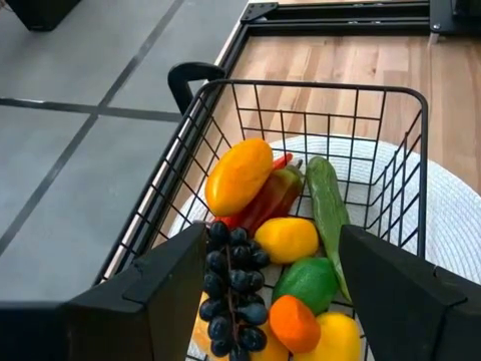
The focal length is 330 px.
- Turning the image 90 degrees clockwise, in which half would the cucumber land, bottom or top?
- bottom
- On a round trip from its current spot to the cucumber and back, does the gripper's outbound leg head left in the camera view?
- no
